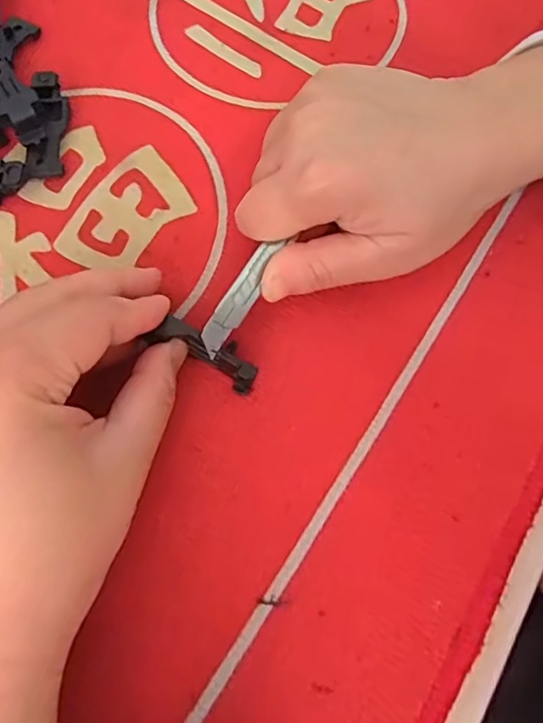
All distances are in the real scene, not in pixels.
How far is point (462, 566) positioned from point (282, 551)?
60mm

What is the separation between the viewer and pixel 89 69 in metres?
0.26

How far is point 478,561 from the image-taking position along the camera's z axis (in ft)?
0.73

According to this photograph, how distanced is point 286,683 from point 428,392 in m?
0.10

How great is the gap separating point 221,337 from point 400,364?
72 millimetres

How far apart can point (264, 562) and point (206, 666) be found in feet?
0.11

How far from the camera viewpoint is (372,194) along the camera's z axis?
0.20 metres

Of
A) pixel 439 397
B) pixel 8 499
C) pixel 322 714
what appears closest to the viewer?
pixel 8 499

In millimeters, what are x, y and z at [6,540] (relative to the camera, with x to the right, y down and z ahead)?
(-67, 41, 155)

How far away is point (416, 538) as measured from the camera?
22.3 cm

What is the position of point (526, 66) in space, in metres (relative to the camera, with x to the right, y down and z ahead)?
(0.103, -0.120, 0.212)

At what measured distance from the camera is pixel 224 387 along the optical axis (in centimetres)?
22.9

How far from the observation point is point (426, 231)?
0.674 ft

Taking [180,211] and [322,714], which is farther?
[180,211]

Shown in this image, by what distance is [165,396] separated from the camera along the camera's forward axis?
203 millimetres

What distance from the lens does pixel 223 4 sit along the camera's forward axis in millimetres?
271

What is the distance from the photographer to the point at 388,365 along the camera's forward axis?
9.22 inches

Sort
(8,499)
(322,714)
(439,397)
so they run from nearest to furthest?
1. (8,499)
2. (322,714)
3. (439,397)

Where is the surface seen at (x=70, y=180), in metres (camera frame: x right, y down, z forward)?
(-0.094, -0.085, 0.243)

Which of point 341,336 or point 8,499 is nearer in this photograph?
point 8,499

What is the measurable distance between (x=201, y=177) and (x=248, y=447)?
117 millimetres

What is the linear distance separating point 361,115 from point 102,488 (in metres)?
0.15
